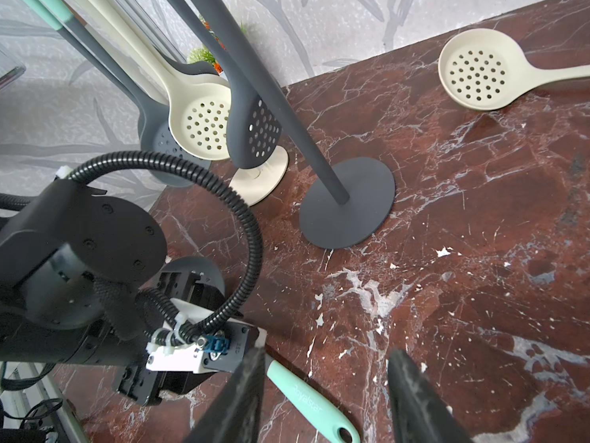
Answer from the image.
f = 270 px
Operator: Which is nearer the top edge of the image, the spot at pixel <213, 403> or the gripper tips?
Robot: The gripper tips are closer to the top edge than the spot at pixel <213, 403>.
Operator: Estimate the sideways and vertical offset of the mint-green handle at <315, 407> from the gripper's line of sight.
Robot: Adjust 0.008 m to the left and 0.161 m down.
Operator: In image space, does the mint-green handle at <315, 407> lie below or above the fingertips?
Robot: In the photo, the mint-green handle at <315, 407> is below the fingertips.
